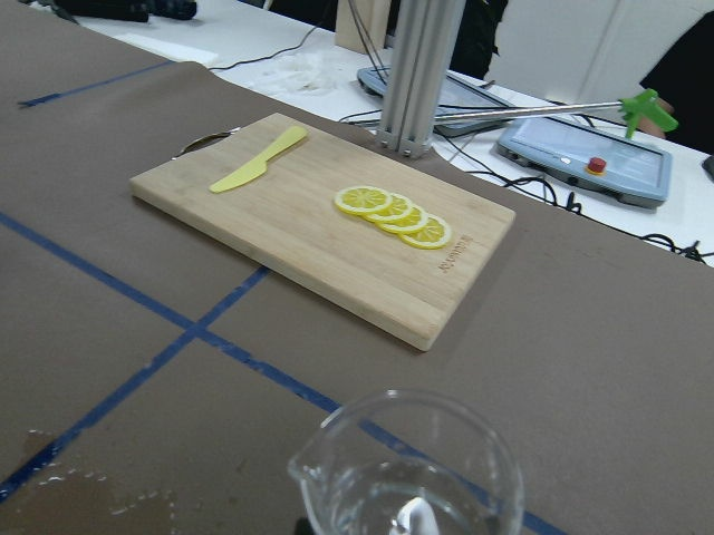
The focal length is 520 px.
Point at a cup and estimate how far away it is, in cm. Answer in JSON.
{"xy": [403, 461], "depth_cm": 33.4}
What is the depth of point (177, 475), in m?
0.31
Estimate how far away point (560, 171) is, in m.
0.89
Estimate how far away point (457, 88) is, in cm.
109.9
